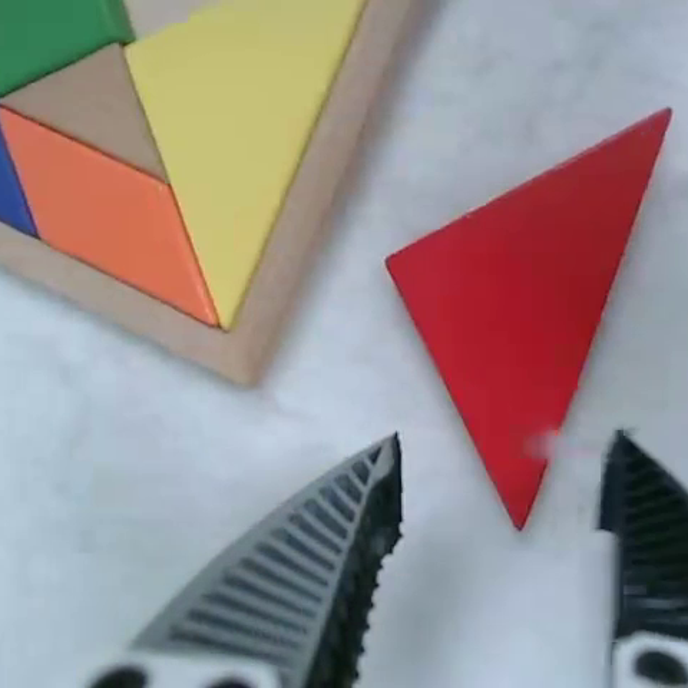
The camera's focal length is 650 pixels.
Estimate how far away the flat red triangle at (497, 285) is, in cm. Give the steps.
Actual span ≈ 4.9 cm
Endpoints: (398, 250), (600, 321)
Apparent span = √((600 − 398)² + (321 − 250)²) = 214 px
Depth = focal length × actual span ÷ apparent span = 650 × 4.9 ÷ 214 = 14.9 cm
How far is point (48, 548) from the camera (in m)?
0.175
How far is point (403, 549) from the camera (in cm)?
15.8
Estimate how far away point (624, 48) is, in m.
0.141
